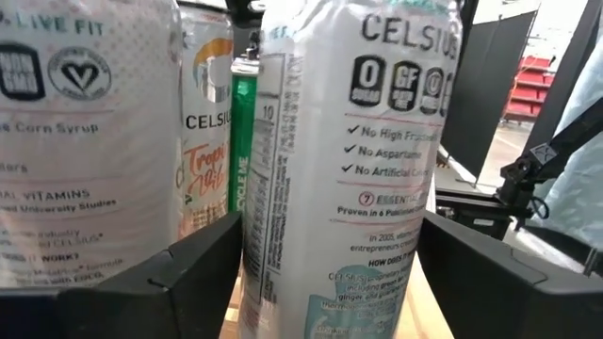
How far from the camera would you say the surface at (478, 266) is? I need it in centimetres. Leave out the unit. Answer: 7
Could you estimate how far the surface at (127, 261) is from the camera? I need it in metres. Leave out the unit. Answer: 0.09
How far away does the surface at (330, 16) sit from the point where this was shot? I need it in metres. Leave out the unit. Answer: 0.07
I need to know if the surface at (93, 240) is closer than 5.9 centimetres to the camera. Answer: No
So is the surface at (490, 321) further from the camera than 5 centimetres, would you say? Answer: Yes
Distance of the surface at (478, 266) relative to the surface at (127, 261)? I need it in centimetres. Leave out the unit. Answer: 10
